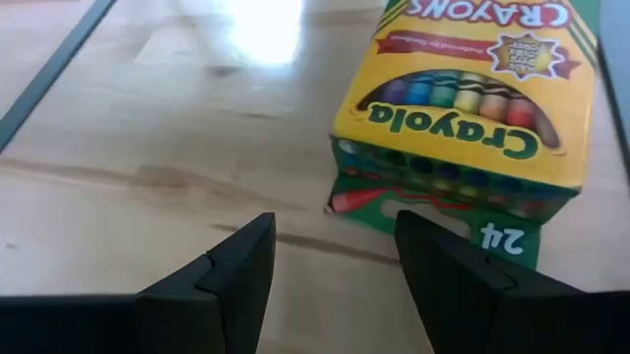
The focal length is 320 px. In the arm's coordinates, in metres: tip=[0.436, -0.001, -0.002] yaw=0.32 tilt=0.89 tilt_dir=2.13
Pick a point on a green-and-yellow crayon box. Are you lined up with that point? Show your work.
Green-and-yellow crayon box: at (463, 121)
Spot straight below the gripper: (349, 239)
Gap right in the image ≈ 0.041 m
Gap up in the image ≈ 0.025 m
Image right, in the arm's axes = (cos(yaw), sin(yaw)) = (cos(0.32), sin(0.32)) = (0.949, 0.315)
Image up, in the arm's axes = (-sin(yaw), cos(yaw)) = (-0.315, 0.949)
Move = gap right * image right + gap up * image up = 0.041 * (0.949, 0.315) + 0.025 * (-0.315, 0.949) = (0.031, 0.037) m
Goal = tip + move = (0.436, -0.001) + (0.031, 0.037) = (0.467, 0.036) m
Length of the move = sqrt(0.031^2 + 0.037^2) = 0.048 m
Lined up (within 0.02 m)? 0.048 >= 0.02, so no
